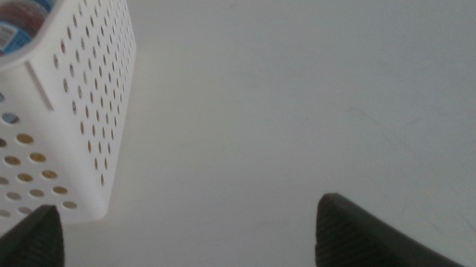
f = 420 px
Prompt: hand lined up w/ the dustbin at (82, 67) to within 4.3 cm?
1) Yes
2) No
Response: 2

Prompt: how should the end effector move to reach the bottle at (0, 26), relative to itself
1) left: 14.1 cm / up: 2.0 cm / forward: 23.1 cm
2) right: 14.1 cm / up: 2.0 cm / forward: 23.1 cm
3) right: 14.1 cm / down: 2.0 cm / forward: 23.1 cm
4) left: 14.1 cm / down: 2.0 cm / forward: 23.1 cm
Response: 1

Prompt: How much further along its pointing direction must the tool tip go to reach the level of the dustbin at (82, 67)?
1) 15.6 cm
2) 26.4 cm
3) 44.9 cm
Response: 1

